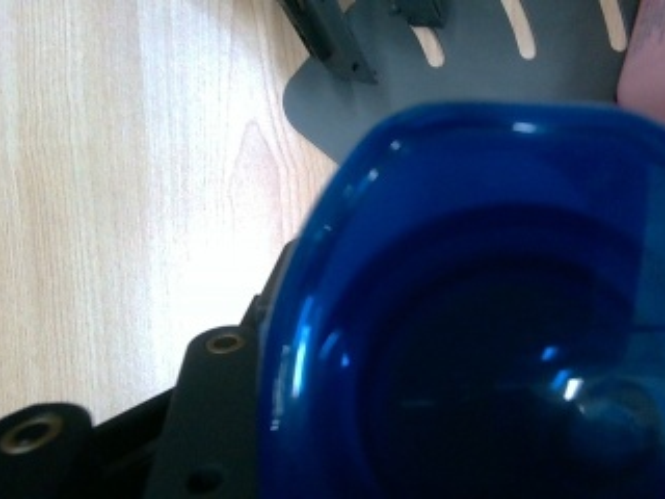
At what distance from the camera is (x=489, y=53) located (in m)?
0.191

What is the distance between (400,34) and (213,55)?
82 millimetres

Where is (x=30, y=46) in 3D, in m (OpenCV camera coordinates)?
(-0.132, -0.089, 0.206)

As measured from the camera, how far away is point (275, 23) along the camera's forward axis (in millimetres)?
198

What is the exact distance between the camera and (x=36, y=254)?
20.7cm

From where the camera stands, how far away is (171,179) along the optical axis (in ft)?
0.663

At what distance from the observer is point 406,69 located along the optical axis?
19.3cm

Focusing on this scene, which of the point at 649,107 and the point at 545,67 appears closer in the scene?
the point at 649,107

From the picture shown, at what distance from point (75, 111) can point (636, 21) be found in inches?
9.47

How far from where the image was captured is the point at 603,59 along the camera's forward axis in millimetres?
187

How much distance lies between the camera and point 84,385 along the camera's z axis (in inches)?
8.11

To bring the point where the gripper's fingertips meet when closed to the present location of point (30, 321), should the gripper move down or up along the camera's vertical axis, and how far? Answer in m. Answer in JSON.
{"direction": "down", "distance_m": 0.025}

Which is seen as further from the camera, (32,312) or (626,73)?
(32,312)

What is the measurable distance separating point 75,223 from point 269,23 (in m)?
0.122

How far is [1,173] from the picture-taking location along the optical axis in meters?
0.207

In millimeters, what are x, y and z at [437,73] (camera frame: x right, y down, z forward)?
(46, -76, 192)

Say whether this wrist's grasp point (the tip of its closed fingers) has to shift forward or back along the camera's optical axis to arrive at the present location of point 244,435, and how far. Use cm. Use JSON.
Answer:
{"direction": "back", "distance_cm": 5.1}

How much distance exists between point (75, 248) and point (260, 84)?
10.9 centimetres

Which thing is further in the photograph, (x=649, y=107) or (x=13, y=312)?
(x=13, y=312)

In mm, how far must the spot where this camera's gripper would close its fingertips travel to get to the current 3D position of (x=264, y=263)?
99

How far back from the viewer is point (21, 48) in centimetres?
20.6

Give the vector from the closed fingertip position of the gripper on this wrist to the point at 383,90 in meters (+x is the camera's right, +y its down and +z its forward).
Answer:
(0.006, -0.075, 0.083)

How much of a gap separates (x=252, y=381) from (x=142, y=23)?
0.623 feet

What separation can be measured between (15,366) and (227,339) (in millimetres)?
176

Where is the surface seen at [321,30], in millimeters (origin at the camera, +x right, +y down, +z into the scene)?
(-4, -78, 161)
